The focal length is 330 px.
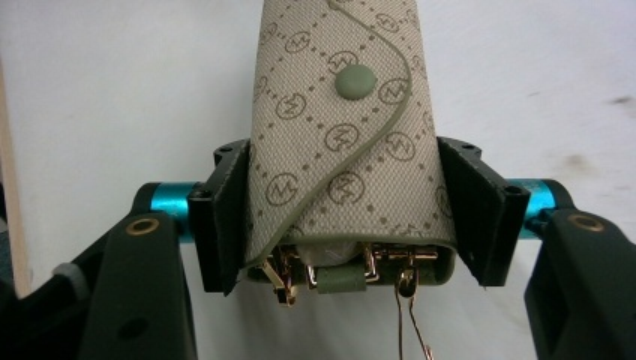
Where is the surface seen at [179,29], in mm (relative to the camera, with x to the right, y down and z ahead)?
(-74, -82, 175)

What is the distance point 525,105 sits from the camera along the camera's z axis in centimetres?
15.3

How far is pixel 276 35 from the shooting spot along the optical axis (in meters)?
0.11

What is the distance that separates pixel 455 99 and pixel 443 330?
0.338 ft

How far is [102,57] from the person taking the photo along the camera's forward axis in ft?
0.54

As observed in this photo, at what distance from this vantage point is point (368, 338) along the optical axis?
106 millimetres

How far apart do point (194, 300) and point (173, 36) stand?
5.37 inches

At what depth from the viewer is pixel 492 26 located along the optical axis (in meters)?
0.18

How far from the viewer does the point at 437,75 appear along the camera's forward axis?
162mm

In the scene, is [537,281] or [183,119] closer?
[537,281]

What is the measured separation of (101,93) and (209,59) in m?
0.05

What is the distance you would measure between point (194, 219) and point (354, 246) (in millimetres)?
40

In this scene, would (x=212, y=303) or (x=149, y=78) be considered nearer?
(x=212, y=303)

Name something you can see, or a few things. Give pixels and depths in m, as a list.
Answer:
- key pouch (345, 126): 0.091 m

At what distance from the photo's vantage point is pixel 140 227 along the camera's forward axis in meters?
0.07

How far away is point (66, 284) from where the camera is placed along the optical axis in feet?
0.21

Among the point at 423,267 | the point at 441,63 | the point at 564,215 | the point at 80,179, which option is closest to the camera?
the point at 564,215

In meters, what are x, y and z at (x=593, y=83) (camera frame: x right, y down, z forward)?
(0.137, -0.048, 0.160)
